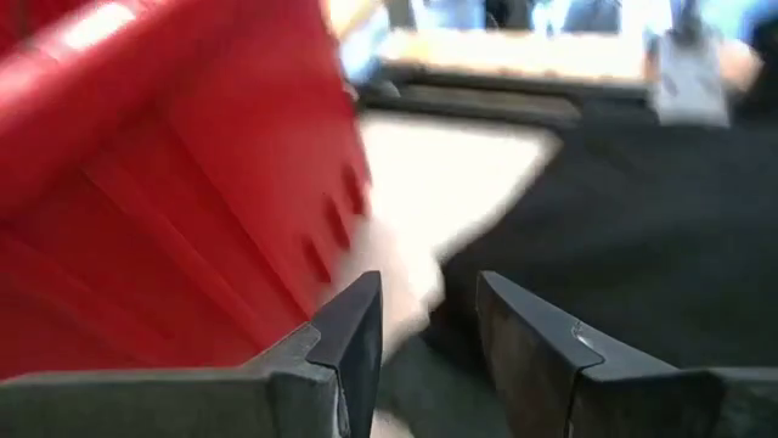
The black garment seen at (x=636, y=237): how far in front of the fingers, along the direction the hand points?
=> 16.3cm
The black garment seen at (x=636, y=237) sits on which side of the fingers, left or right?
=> right
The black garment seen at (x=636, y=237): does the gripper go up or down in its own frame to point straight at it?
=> down
